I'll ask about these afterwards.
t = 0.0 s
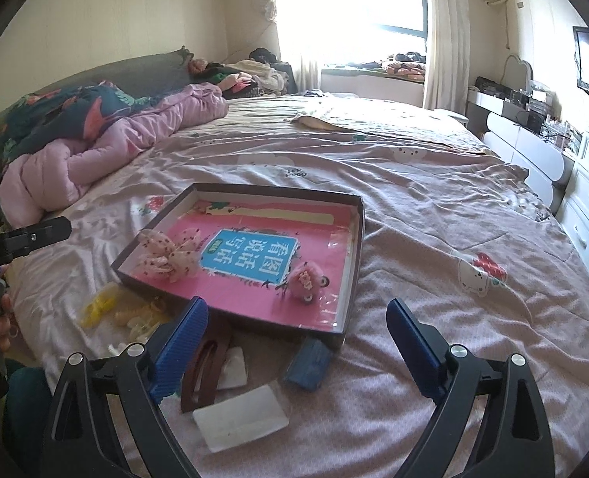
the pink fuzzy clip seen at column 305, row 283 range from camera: 23.8 centimeters.
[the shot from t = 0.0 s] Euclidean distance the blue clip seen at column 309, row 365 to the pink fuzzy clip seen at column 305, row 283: 8.7 centimeters.
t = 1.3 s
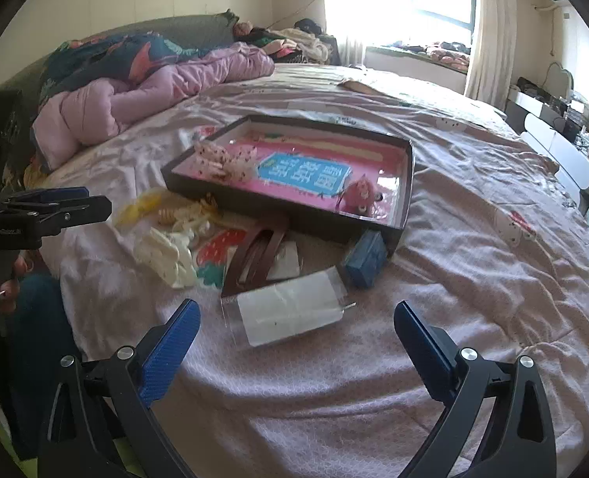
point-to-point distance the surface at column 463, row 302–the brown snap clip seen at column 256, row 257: 18.4 centimeters.
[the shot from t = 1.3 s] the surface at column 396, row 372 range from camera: 13.1 centimeters.
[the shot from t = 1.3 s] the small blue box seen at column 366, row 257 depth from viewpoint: 17.9 centimeters.
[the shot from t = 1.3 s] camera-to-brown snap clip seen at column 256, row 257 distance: 19.1 centimeters.
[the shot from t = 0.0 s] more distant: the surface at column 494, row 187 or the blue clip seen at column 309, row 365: The surface at column 494, row 187.
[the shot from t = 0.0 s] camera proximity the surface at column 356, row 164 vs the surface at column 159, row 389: The surface at column 159, row 389.
